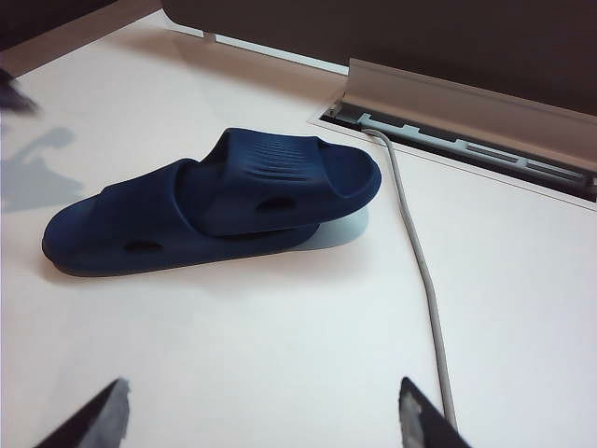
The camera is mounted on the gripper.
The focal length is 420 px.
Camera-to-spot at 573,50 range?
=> 51.2 cm.
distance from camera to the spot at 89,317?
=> 39.9 cm.
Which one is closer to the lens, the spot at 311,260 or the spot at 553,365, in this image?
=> The spot at 553,365.
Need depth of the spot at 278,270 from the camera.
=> 43.6 cm.
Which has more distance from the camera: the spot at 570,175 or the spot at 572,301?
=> The spot at 570,175.
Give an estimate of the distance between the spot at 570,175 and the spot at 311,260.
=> 35.5 cm.
